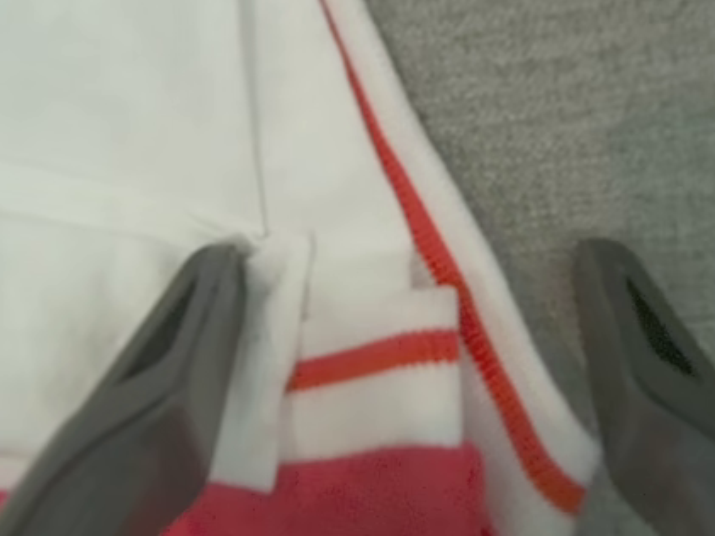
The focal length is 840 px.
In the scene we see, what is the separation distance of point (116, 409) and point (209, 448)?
1.4 cm

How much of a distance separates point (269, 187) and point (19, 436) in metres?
0.049

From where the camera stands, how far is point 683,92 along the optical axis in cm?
8.9

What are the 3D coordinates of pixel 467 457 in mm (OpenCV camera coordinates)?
(13, 22, 100)

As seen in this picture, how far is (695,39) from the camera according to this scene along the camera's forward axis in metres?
0.088

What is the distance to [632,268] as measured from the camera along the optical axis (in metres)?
0.090

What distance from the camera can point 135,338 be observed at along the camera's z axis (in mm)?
90

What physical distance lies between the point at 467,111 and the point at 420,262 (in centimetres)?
1.8

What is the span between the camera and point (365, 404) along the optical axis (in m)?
0.102

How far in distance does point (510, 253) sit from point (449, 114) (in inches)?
0.69

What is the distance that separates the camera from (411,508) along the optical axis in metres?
0.102

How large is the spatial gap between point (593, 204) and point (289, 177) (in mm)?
35

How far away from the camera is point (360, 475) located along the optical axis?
4.08 inches

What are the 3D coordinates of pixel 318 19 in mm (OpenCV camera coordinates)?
(-4, -29, 96)

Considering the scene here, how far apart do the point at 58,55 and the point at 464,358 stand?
6.4 cm

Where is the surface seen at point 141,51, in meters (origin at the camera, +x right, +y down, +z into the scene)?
(-0.027, -0.027, 0.103)

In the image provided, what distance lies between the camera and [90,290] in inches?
4.34

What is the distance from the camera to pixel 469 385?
9.9 cm
